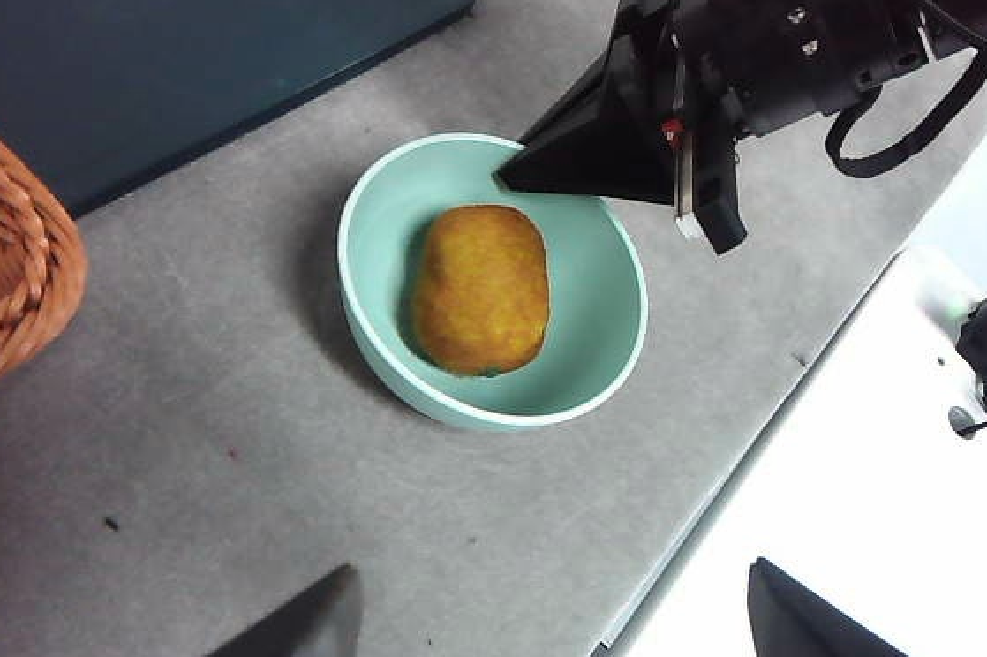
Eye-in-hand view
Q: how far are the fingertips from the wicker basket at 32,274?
7.3 inches.
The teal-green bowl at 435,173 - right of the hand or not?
No.
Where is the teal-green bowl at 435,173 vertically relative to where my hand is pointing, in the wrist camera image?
1.6 inches up.
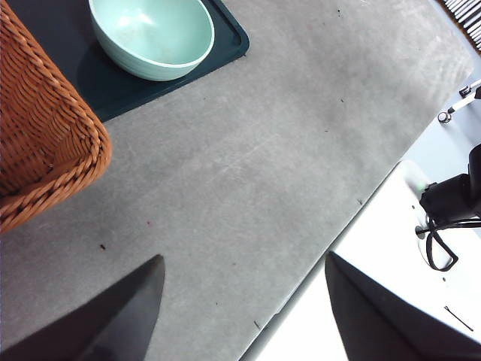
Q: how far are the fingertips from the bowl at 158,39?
13.5 inches.
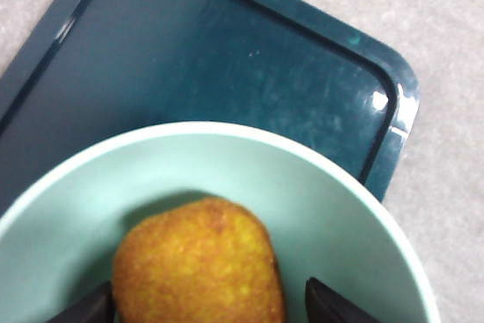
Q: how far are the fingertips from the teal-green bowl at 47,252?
2.0 inches.
